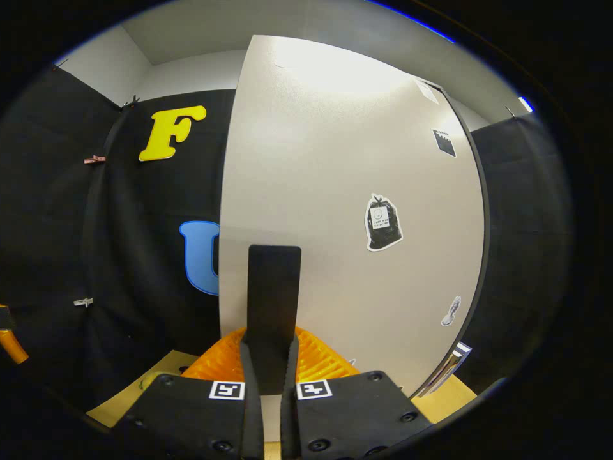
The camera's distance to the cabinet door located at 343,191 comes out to 0.182 m.
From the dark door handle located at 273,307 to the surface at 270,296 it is 0.010 m.
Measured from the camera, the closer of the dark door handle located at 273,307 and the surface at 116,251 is the dark door handle located at 273,307.
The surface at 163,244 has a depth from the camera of 0.584 m.
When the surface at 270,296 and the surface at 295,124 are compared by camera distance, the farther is the surface at 295,124.
